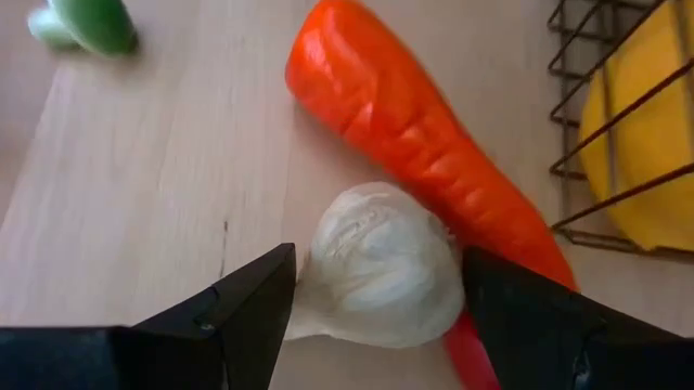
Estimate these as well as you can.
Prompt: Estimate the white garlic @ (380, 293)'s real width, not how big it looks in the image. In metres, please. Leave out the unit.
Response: 0.040

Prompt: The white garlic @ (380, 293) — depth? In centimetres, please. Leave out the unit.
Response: 8.8

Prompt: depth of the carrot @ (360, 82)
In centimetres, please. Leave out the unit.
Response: 10.5

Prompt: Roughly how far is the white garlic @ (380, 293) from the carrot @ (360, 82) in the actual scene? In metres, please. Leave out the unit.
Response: 0.061

